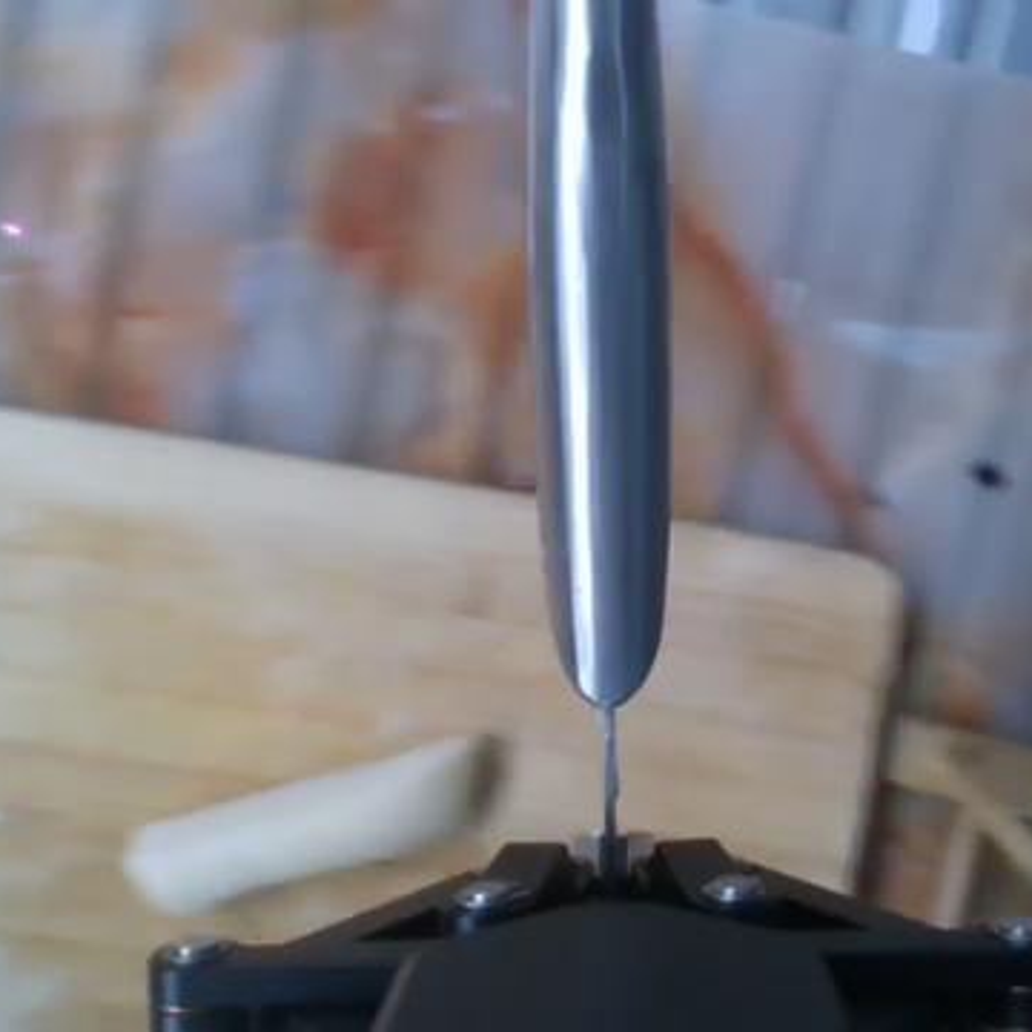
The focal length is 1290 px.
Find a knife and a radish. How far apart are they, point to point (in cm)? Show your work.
Knife: at (591, 342), depth ≈ 14.8 cm
Radish: at (311, 818), depth ≈ 38.7 cm
Difference across the image ≈ 14.5 cm
Depth difference = 38.7 − 14.8 = 23.9 cm
Total distance = √(difference across the image² + depth difference²) = √(14.5² + 23.9²) = 28.0 cm
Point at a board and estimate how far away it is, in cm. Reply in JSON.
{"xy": [53, 632], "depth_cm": 38.8}
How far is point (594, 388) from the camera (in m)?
0.149
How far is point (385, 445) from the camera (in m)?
0.407
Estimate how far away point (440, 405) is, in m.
0.407
